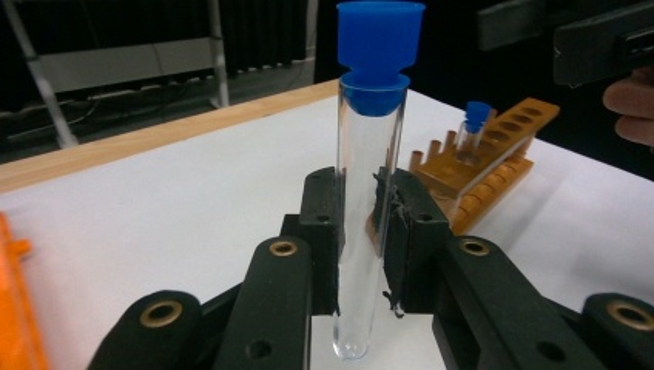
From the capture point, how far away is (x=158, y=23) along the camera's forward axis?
1.75m

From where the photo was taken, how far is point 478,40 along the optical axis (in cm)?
22.6

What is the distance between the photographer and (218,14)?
158.1cm

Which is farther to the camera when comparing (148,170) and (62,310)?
(148,170)

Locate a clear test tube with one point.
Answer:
[369, 154]

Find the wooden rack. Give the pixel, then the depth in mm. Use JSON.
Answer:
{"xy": [494, 147], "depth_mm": 279}

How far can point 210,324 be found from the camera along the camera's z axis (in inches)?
2.49

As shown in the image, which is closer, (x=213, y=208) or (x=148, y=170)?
(x=213, y=208)

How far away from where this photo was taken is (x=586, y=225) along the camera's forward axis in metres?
0.34

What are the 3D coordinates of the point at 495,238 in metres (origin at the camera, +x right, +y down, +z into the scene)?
(0.160, 0.050, 0.315)

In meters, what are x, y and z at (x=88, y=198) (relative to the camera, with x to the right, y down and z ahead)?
(-0.225, 0.012, 0.314)

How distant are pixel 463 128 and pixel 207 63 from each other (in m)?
1.75

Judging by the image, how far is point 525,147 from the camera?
1.272 feet

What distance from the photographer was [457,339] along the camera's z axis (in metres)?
0.07

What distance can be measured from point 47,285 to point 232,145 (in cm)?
22.8

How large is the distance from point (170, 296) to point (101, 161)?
0.41 meters

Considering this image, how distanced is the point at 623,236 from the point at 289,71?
7.979 ft

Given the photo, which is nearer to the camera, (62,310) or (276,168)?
(62,310)

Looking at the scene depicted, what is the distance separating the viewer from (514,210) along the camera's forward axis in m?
0.35
